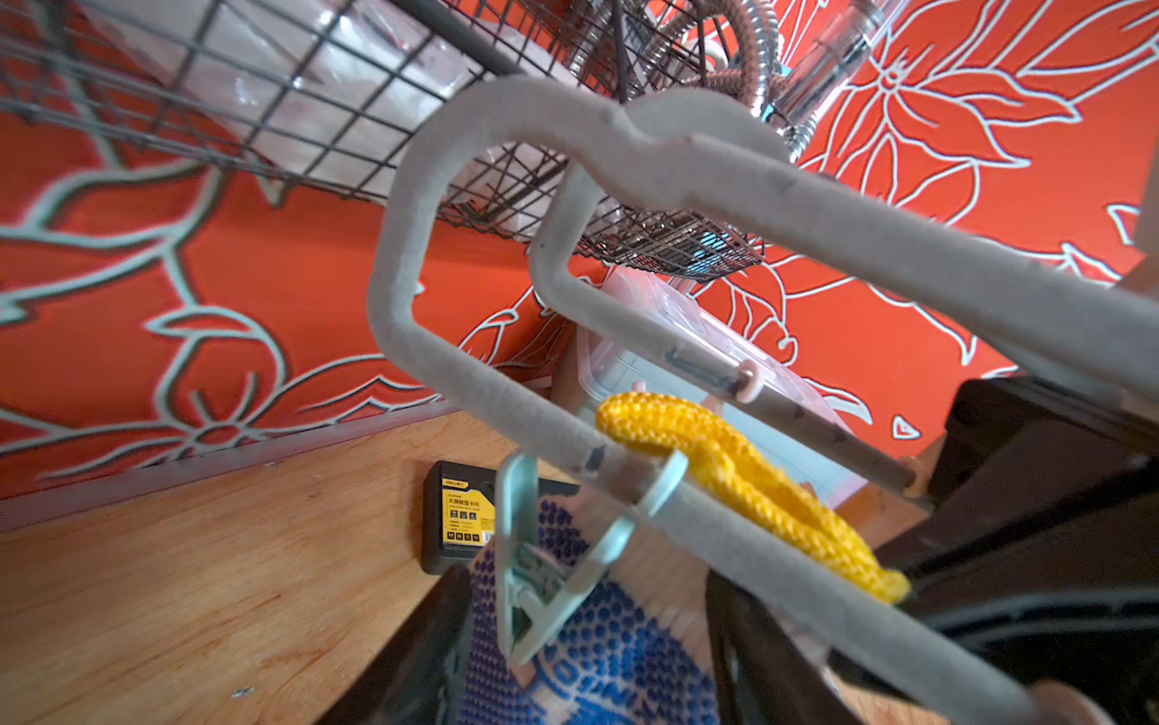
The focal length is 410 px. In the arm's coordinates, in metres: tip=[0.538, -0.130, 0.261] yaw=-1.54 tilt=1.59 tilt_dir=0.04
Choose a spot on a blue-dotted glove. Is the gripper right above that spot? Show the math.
Blue-dotted glove: at (601, 652)
Spot straight below the gripper: (586, 580)
Offset right in the picture ≈ 0.008 m
Offset up in the picture ≈ -0.009 m
Picture right, in the arm's axes = (cos(yaw), sin(yaw)) = (cos(-1.54), sin(-1.54)) = (0.031, -1.000)
Picture up, in the arm's axes = (-sin(yaw), cos(yaw)) = (1.000, 0.031)
Move = offset right × picture right + offset up × picture up = 0.008 × (0.031, -1.000) + (-0.009) × (1.000, 0.031) = (-0.009, -0.008) m
Goal = tip + move = (0.538, -0.130) + (-0.009, -0.008) = (0.529, -0.138) m
Distance to move = √((-0.009)² + (-0.008)²) = 0.012 m
Lined up (within 0.02 m)? 0.012 < 0.02, so yes
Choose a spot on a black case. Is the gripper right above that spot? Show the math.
Black case: at (459, 515)
Spot straight below the gripper: (586, 580)
Offset right in the picture ≈ -0.001 m
Offset up in the picture ≈ 0.188 m
Picture right, in the arm's axes = (cos(yaw), sin(yaw)) = (cos(-1.54), sin(-1.54)) = (0.031, -1.000)
Picture up, in the arm's axes = (-sin(yaw), cos(yaw)) = (1.000, 0.031)
Move = offset right × picture right + offset up × picture up = -0.001 × (0.031, -1.000) + 0.188 × (1.000, 0.031) = (0.188, 0.007) m
Goal = tip + move = (0.538, -0.130) + (0.188, 0.007) = (0.726, -0.123) m
Distance to move = √(0.188² + 0.007²) = 0.188 m
Lined up (within 0.02 m)? 0.188 ≥ 0.02, so no
